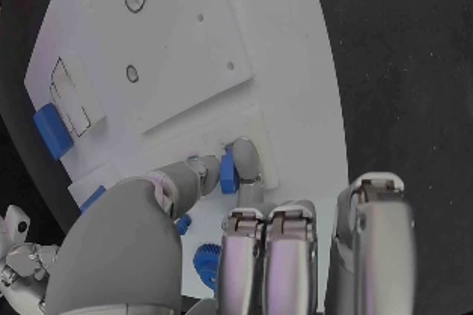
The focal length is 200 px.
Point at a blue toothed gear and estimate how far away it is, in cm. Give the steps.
Position in the image: (207, 258)
Edge pixels: (203, 282), (208, 245)
Apparent size = sqrt((208 - 203)**2 + (282 - 245)**2) = 37 px
Physical size ~ 3.8 cm
Distance = focal length * physical size / apparent size = 200 * 3.8 / 37 = 20.5 cm
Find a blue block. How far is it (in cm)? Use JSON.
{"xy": [48, 121], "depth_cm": 21.9}
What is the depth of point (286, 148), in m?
0.139
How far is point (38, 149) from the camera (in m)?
0.356
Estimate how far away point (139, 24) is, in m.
0.129
